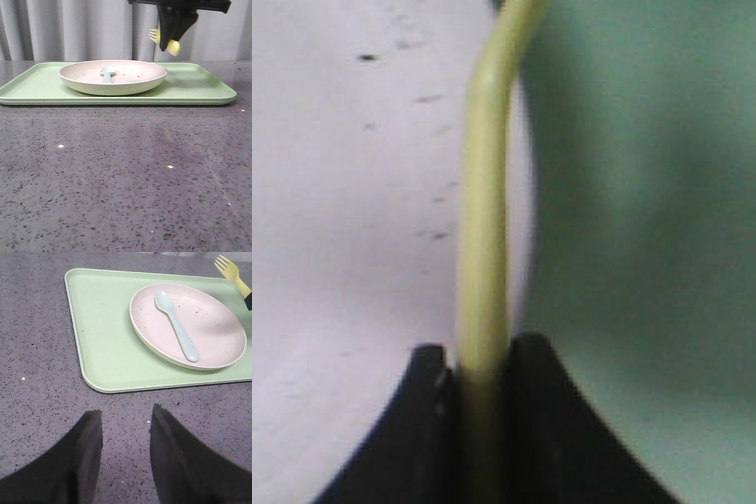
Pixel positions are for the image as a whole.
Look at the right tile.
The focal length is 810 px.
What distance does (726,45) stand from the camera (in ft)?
0.61

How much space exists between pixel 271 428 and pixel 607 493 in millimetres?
132

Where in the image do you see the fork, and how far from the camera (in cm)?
(504,116), 11.2 cm

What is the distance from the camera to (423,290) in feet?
0.61

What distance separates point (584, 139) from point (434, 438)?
111 millimetres

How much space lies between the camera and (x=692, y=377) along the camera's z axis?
192 millimetres

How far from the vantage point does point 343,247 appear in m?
0.19

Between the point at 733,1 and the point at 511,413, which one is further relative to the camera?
the point at 733,1

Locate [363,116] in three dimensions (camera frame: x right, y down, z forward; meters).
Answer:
(-0.032, -0.031, 0.186)

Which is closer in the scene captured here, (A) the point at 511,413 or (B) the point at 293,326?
(A) the point at 511,413

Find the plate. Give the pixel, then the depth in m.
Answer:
(314, 234), 0.189 m

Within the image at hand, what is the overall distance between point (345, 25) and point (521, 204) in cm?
6.2

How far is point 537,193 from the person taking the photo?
0.19 m

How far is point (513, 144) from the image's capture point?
0.16 m

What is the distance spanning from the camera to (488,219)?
10.9cm

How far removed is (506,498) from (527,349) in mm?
27

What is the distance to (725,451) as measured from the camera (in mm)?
193

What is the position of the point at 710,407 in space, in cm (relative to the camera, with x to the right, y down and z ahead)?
(4.7, 3.5, 19.2)
